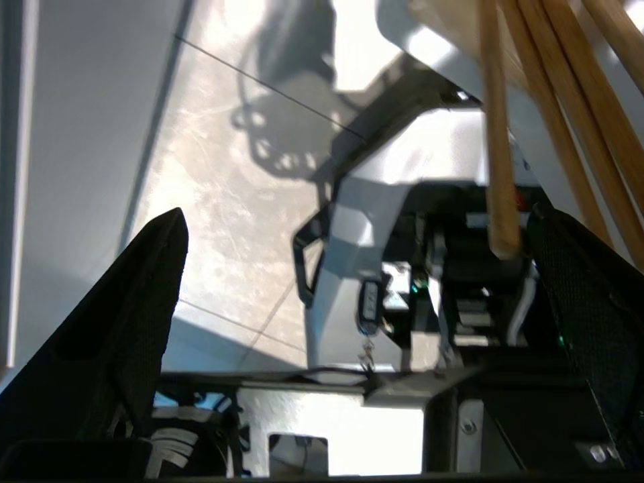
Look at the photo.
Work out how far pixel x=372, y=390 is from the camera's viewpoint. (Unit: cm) 36.6 cm
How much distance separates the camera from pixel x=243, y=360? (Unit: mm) 1202 mm
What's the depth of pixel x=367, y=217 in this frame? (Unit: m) 0.609 m
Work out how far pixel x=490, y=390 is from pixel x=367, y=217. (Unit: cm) 30.5 cm
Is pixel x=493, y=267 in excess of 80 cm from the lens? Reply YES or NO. NO
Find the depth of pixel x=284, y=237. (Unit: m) 0.952 m
